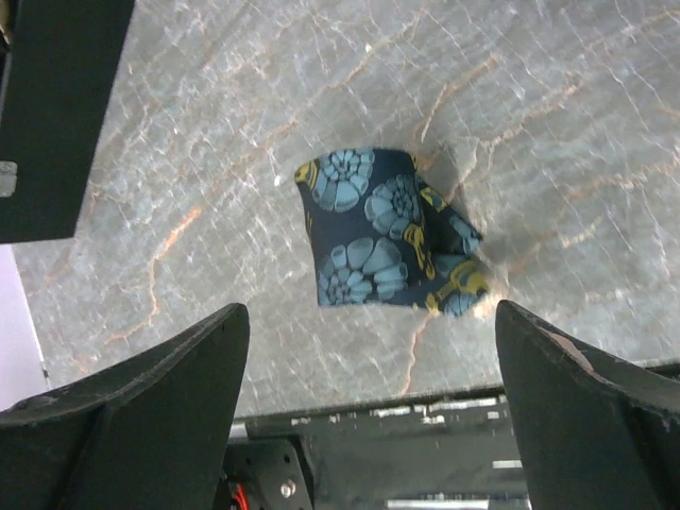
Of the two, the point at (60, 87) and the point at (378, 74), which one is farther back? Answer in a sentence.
That would be the point at (60, 87).

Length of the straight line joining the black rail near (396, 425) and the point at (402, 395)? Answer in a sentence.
That's roughly 2.1 cm.

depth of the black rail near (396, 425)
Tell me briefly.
About 29.4 cm from the camera.

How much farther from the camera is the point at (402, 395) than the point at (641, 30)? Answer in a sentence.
The gap is 9.0 cm.

